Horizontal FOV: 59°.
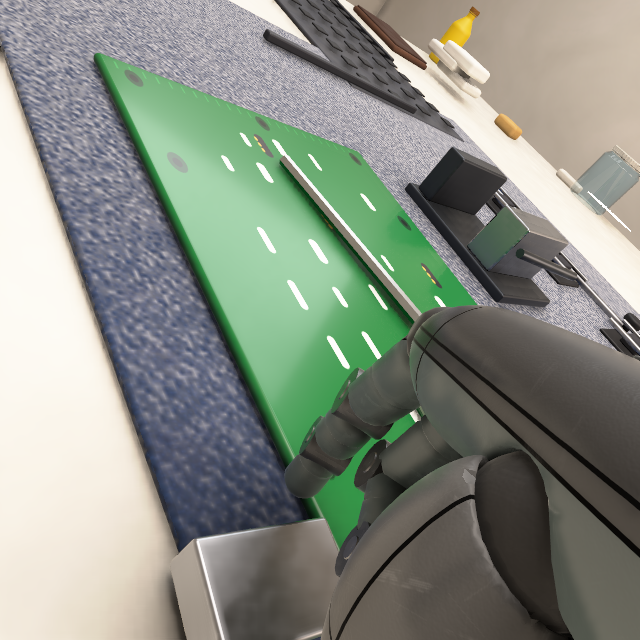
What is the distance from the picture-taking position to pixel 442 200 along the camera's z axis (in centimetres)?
64.8

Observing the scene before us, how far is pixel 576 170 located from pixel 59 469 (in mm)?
2240

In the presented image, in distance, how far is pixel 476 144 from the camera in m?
1.17

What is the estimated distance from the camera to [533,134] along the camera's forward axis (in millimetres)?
2205

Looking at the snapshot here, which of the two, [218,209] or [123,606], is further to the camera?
[218,209]

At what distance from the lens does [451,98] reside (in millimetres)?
1483

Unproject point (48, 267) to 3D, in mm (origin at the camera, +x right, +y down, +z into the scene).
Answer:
(-127, -25, 264)

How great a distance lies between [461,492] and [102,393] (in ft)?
0.61

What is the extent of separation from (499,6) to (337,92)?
1.95 metres

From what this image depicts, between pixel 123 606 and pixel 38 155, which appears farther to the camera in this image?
pixel 38 155

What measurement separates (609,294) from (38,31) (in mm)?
869

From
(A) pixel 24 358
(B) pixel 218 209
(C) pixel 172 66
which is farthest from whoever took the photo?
(C) pixel 172 66

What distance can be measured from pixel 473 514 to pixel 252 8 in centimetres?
94.0

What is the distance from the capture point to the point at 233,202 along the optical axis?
0.38m

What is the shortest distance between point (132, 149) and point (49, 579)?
27.4cm

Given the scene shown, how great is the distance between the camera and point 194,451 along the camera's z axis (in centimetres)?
23.3

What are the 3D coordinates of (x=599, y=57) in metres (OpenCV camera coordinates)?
(1.014, -0.953, 2.041)

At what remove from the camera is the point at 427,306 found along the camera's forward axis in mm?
448

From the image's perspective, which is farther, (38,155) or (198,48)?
(198,48)

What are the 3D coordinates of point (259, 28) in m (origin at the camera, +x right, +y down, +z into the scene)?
(-0.084, -0.404, 0.780)

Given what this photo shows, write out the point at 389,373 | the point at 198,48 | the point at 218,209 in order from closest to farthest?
the point at 389,373 → the point at 218,209 → the point at 198,48

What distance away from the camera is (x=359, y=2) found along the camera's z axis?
267.8 cm

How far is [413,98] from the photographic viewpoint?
1.05 meters
